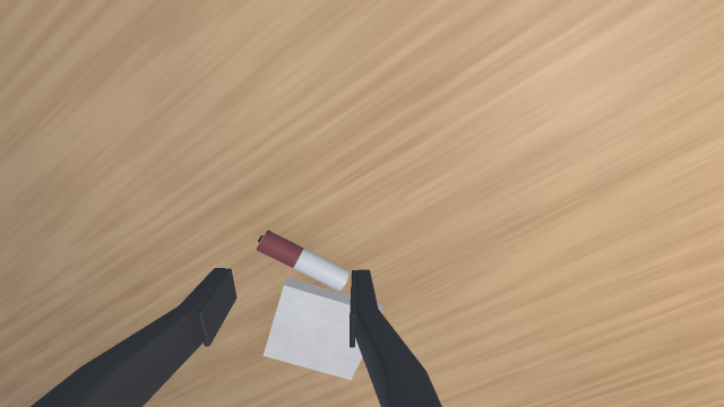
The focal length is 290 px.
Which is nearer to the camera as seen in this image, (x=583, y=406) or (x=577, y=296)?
(x=577, y=296)

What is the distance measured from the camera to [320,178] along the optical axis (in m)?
0.126

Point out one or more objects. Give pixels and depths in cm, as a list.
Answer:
- tile (313, 330): 15.2 cm
- battery (302, 260): 13.2 cm

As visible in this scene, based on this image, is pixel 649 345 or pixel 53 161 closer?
pixel 53 161

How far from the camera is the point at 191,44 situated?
108 millimetres

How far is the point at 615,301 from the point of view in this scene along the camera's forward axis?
145 mm

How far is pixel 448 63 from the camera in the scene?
107mm

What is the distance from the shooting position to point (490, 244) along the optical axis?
0.444ft

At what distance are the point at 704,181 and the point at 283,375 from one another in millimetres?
230

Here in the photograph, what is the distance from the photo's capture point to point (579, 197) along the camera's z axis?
0.125m

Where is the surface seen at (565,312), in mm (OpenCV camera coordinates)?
(105, 57, 149)

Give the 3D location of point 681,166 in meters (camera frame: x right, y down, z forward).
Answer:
(0.131, -0.015, 0.118)

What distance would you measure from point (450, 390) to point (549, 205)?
4.98 inches

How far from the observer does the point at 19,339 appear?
174 millimetres

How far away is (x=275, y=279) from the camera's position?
0.149 meters

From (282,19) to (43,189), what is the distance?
0.138 metres

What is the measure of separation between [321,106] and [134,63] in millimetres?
74
